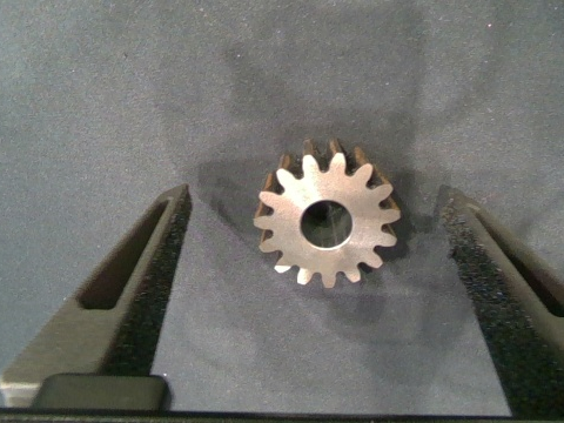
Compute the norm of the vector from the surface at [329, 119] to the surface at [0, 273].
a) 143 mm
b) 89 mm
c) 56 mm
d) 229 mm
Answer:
a)
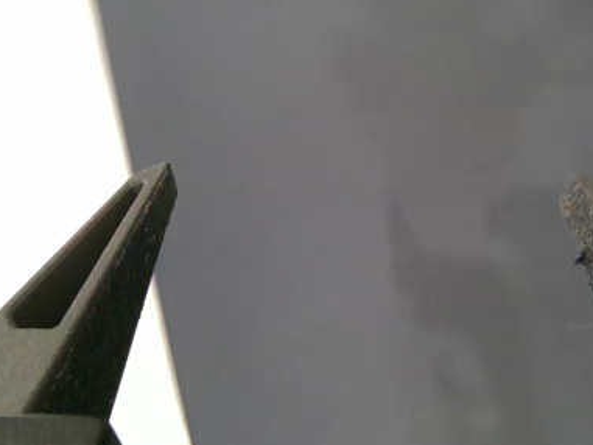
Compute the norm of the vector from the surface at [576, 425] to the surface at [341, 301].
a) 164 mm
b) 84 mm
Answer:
a)
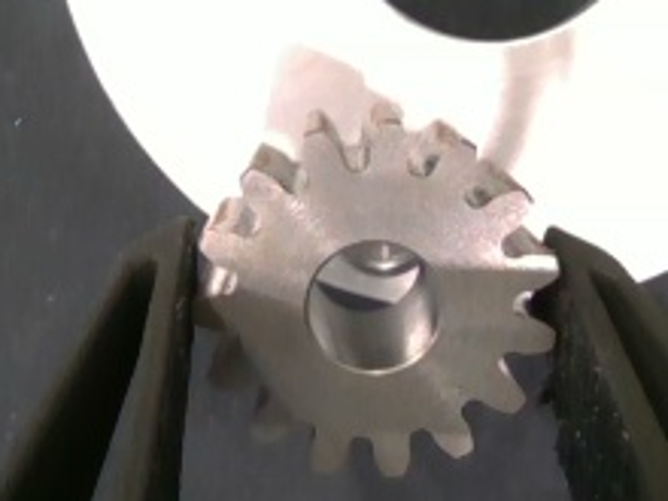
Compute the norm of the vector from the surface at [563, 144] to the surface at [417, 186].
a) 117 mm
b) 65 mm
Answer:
b)
